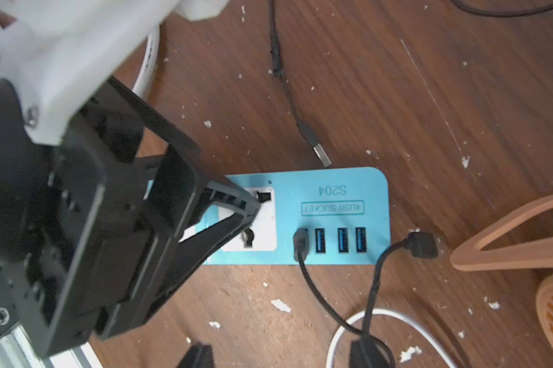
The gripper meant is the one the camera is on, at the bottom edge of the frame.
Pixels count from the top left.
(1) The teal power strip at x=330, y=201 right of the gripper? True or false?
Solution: True
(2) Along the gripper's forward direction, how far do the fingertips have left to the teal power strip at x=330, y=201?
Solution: 8 cm
